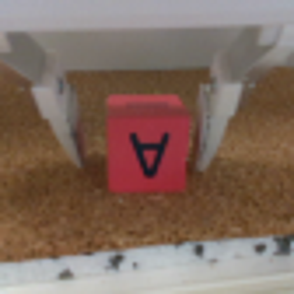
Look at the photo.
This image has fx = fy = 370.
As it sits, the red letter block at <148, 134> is 4 centimetres tall.
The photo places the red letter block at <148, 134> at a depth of 15 centimetres.
